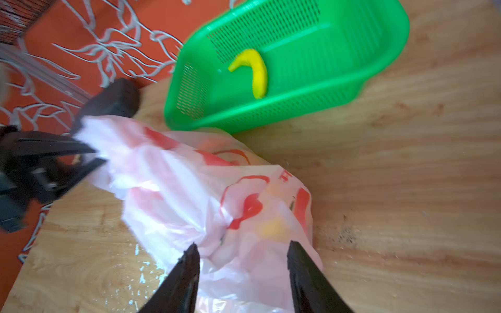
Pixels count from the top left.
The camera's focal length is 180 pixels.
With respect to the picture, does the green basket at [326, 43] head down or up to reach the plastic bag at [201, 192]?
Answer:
Down
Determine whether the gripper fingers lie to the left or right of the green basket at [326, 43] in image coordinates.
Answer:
Left
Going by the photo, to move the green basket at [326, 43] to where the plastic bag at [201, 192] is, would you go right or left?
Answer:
Left
